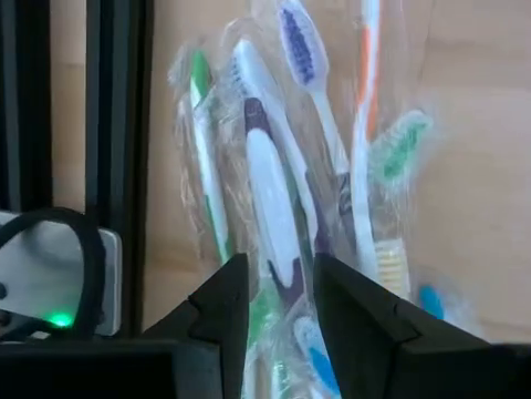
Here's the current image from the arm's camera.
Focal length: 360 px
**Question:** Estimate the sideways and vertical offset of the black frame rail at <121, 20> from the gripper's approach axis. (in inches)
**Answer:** left: 2.4 inches, then up: 3.0 inches

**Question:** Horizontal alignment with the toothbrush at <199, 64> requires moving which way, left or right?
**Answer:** left

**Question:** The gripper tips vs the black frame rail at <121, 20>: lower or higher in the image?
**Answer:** lower

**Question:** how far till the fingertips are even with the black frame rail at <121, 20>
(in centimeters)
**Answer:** ~6.5 centimeters

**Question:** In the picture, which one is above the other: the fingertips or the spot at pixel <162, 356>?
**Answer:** the fingertips

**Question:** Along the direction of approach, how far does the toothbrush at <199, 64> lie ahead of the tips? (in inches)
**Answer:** ~2.7 inches

